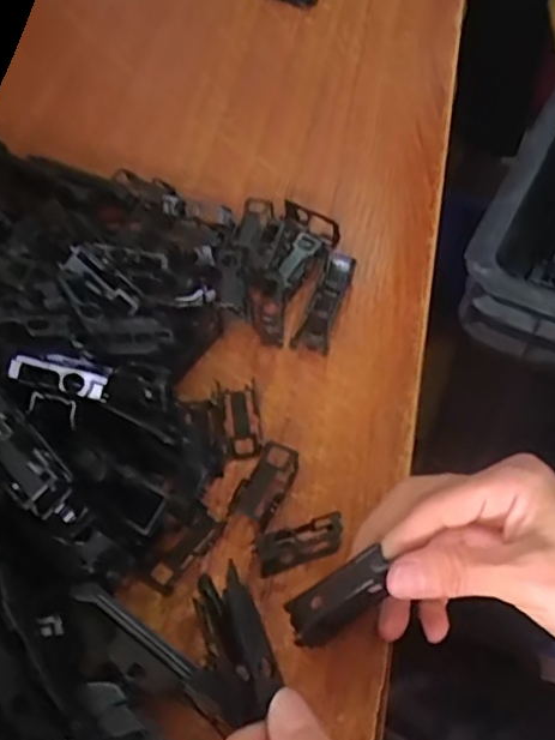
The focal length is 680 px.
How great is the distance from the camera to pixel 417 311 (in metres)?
0.373

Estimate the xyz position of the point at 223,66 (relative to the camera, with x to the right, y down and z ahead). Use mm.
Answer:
(-39, -219, 511)

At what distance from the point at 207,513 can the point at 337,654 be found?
0.085 metres

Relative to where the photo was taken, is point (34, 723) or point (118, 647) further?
point (118, 647)

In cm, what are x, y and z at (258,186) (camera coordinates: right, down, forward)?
(-1.2, -11.4, 43.3)

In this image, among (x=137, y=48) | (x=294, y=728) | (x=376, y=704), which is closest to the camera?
(x=294, y=728)

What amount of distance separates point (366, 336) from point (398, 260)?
5.6cm

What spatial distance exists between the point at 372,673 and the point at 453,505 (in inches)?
2.99

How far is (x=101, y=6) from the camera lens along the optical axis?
556 mm

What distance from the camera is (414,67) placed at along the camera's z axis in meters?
0.495

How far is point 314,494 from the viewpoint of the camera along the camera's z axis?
0.314 metres

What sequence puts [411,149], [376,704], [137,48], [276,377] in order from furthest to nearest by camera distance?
[137,48] → [411,149] → [276,377] → [376,704]

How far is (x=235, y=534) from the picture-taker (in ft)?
0.994

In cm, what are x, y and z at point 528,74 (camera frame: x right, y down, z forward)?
(37.7, -44.2, 104.0)

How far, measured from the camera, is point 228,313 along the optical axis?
1.201 ft

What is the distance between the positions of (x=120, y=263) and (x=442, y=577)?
0.220 m

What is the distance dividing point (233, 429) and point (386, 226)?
0.162 m

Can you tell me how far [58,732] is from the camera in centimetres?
23.5

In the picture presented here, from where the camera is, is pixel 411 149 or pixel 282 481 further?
pixel 411 149

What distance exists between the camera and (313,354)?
1.170ft

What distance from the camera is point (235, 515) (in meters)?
0.302

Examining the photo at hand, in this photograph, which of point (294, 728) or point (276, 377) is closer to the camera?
point (294, 728)

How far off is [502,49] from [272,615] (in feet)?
3.311
